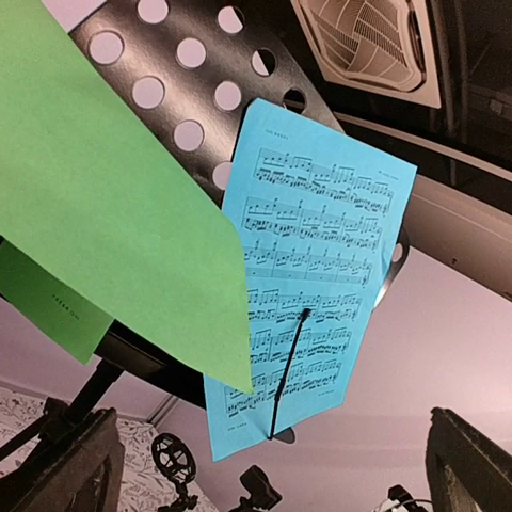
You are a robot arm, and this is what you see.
tool tip to the green sheet at pixel (43, 152) along axis:
5.4 centimeters.
the green sheet at pixel (43, 152) left or right of hand:
Left.
